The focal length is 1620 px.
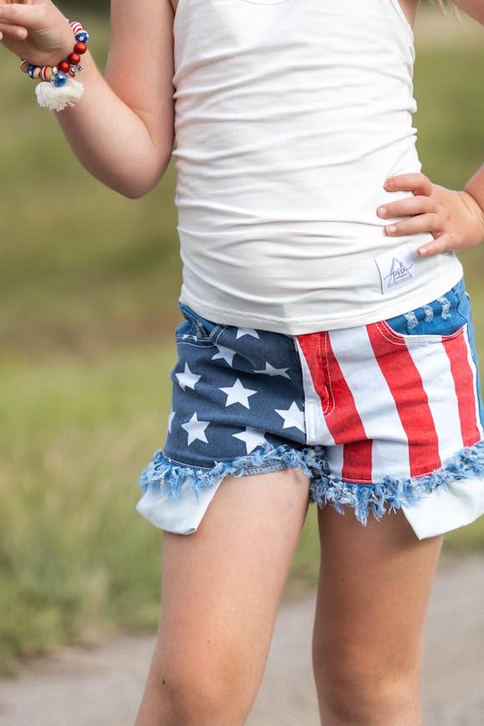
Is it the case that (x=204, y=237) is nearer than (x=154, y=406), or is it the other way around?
(x=204, y=237)

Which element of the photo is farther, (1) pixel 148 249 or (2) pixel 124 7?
(1) pixel 148 249

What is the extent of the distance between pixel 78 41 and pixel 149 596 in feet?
7.63

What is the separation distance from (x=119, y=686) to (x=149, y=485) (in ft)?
5.52

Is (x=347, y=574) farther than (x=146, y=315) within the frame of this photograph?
No

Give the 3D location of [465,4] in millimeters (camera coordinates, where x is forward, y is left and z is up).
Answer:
(2240, -308, 494)

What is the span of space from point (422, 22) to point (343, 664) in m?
20.4

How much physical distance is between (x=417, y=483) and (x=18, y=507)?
244 centimetres

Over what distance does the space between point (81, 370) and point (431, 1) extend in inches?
237

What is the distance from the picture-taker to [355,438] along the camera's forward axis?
2.18m

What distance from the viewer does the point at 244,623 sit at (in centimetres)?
214

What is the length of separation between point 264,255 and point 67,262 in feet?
41.9

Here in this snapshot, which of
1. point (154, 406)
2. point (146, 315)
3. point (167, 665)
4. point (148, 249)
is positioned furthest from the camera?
point (148, 249)

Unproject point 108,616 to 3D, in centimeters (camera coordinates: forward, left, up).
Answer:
(415, 34, -65)

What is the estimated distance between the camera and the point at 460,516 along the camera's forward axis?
2191mm

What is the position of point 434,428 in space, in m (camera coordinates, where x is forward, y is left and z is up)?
(2.21, -0.26, -0.09)

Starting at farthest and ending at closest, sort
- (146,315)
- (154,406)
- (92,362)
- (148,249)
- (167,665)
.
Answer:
(148,249), (146,315), (92,362), (154,406), (167,665)

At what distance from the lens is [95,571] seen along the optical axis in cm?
423

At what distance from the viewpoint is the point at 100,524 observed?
454cm

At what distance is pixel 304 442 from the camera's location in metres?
2.20

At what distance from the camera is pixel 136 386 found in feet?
23.3

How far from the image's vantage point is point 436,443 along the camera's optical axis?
221 cm

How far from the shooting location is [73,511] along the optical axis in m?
4.57
